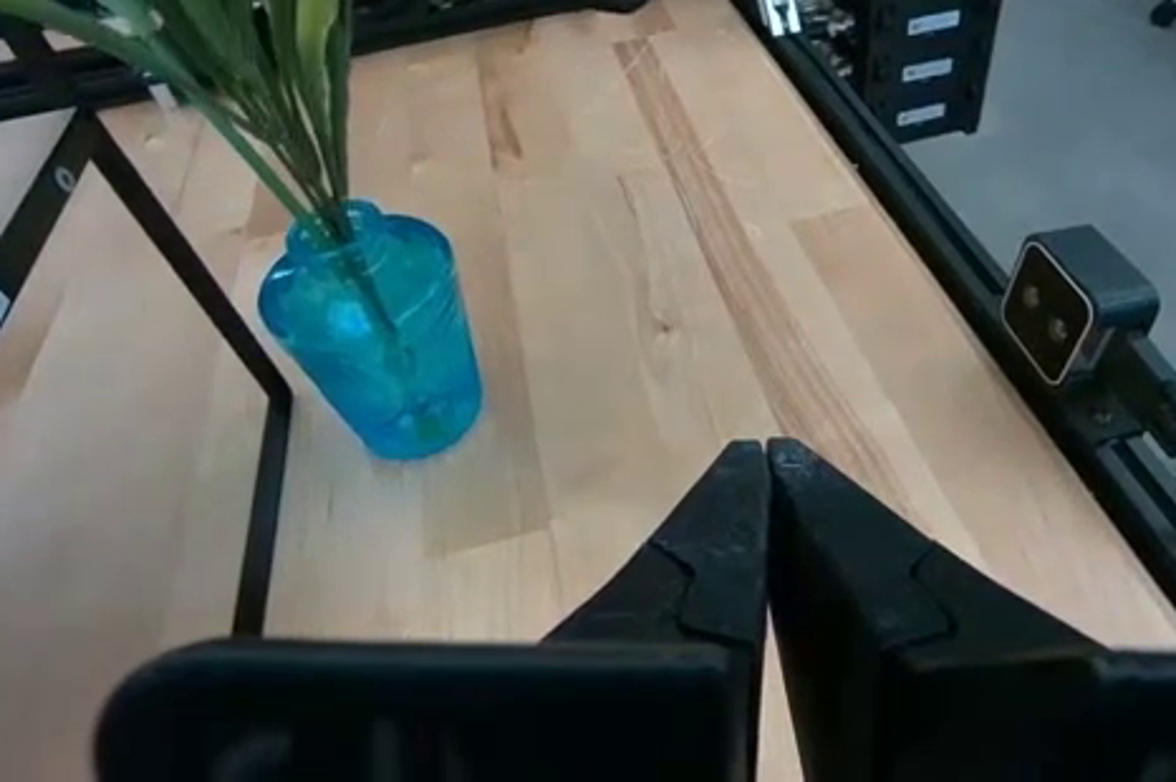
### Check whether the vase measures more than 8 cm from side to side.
No.

